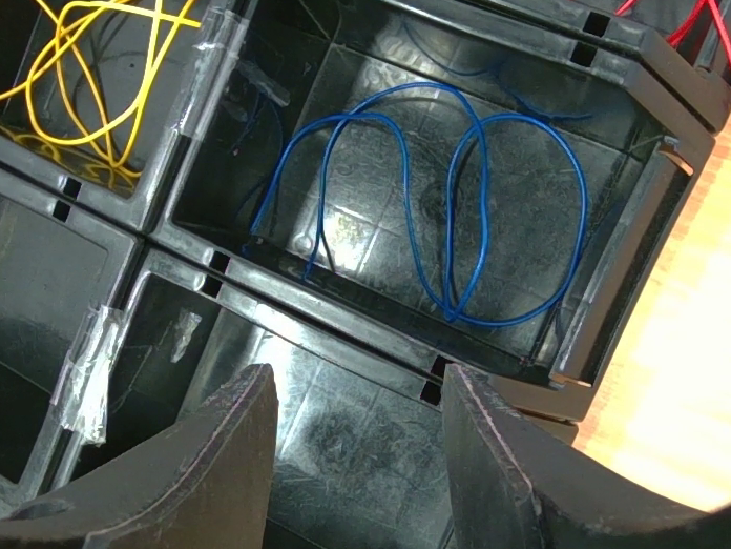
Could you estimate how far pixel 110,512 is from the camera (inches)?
Roughly 2.8 inches
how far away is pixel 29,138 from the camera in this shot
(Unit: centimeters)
Roughly 29.3 centimeters
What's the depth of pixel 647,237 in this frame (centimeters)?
Roughly 25.9 centimeters
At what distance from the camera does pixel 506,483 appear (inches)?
Roughly 3.2 inches
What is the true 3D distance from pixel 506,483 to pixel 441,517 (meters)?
Roughly 0.240 meters
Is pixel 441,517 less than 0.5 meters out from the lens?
Yes
